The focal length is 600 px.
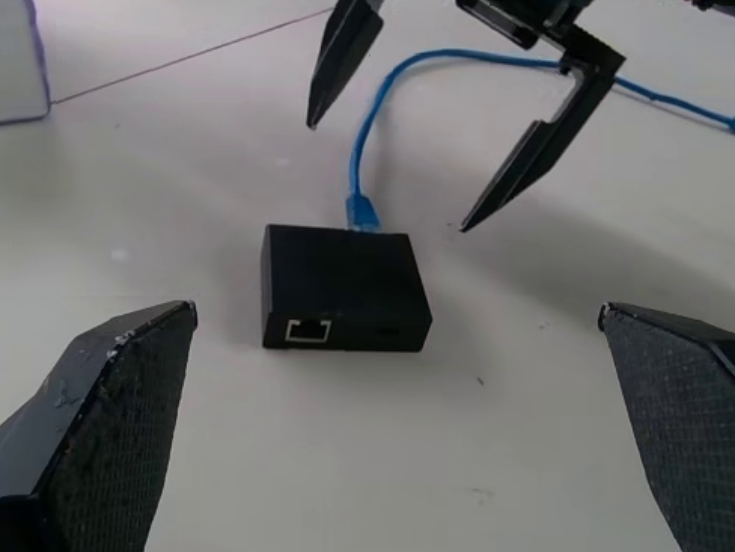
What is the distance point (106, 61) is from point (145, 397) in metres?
0.265

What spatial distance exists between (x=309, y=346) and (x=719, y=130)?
1.121 ft

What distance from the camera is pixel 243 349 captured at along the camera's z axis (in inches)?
7.33

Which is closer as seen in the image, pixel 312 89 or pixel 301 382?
pixel 301 382

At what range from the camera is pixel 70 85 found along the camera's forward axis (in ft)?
0.876

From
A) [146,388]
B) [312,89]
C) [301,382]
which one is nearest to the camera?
[146,388]

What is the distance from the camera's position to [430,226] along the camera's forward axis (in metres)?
0.250

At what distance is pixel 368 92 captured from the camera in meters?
0.324

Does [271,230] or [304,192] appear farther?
[304,192]

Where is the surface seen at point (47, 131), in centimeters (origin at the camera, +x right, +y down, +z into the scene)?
(-13.4, -6.0, 24.1)

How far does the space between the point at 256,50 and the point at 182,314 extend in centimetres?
27.5

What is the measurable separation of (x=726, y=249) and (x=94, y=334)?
0.297m

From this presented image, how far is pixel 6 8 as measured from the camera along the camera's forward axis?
0.691 ft

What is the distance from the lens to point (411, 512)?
157 millimetres

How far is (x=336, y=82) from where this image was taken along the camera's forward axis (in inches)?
9.26

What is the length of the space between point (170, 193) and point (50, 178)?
1.80 inches

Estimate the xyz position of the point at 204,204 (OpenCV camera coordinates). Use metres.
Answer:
(-0.064, -0.028, 0.231)

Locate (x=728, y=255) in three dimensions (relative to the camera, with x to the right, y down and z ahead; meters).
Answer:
(0.171, -0.010, 0.285)

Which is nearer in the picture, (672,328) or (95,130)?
(672,328)

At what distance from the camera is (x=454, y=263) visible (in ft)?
0.776

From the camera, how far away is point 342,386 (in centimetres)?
18.4

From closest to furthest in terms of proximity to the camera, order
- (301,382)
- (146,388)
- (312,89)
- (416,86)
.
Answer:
(146,388), (301,382), (312,89), (416,86)

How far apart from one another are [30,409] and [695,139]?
16.00 inches
